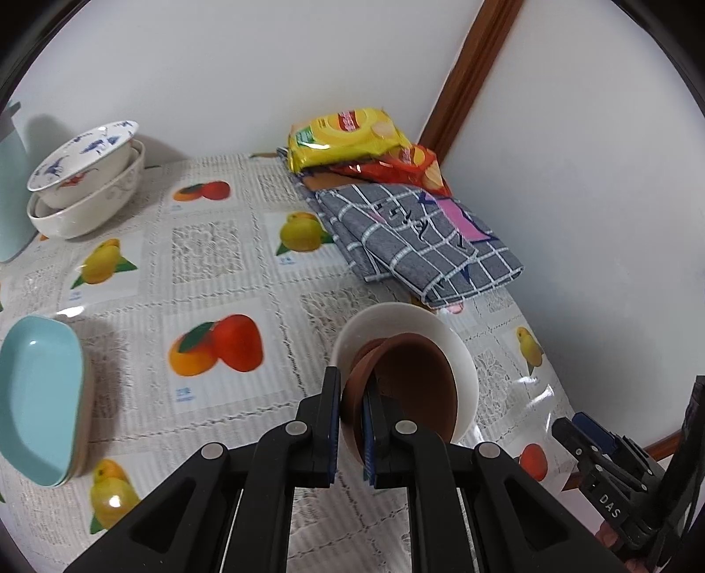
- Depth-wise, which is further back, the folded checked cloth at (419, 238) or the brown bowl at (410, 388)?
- Farther: the folded checked cloth
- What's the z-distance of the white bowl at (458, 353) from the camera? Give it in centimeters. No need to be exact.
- Looks like 22 centimeters.
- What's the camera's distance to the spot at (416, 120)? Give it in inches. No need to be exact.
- I'd estimate 20 inches.
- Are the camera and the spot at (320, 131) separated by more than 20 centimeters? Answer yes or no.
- Yes.
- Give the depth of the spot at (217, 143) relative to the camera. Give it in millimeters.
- Roughly 368 millimeters from the viewpoint.
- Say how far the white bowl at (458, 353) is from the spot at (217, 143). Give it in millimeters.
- 481 millimeters
